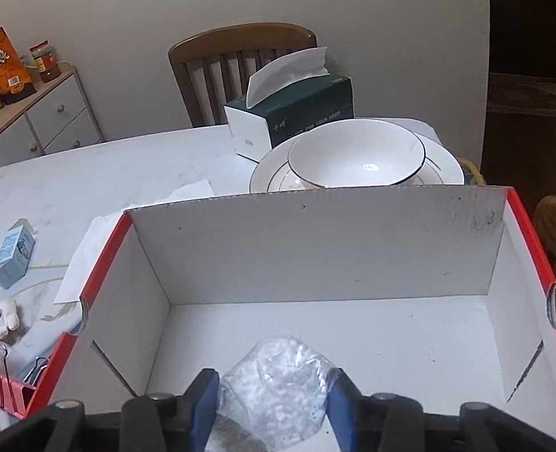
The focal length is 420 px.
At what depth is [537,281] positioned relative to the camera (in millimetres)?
204

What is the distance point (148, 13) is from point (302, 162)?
40.94 inches

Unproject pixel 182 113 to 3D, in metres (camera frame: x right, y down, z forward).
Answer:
(-0.312, -0.374, 1.342)

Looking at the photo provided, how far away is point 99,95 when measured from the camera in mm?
1320

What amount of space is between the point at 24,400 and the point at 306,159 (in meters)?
0.33

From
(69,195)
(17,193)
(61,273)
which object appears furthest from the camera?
(17,193)

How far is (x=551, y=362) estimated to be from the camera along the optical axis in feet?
0.58

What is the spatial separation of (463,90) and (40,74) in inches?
52.36

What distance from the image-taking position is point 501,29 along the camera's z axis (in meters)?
2.27

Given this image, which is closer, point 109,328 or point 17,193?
point 109,328

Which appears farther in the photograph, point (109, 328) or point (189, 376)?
point (189, 376)

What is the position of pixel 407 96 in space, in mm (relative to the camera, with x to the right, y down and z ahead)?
(390, -402, 1211)

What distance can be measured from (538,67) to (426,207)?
9.631 ft

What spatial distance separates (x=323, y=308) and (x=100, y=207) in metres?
0.35

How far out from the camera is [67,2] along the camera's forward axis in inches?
43.16

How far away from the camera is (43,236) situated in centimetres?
50.7

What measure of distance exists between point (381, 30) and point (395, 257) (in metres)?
1.00

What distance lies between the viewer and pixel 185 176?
0.55 meters

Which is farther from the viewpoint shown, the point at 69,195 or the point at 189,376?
the point at 69,195

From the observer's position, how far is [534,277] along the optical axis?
0.21 metres

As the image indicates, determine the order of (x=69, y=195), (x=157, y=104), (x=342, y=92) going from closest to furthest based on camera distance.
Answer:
(x=342, y=92)
(x=69, y=195)
(x=157, y=104)

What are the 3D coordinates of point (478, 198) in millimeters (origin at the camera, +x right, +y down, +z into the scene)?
(134, -21, 263)

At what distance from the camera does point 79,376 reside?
0.729ft
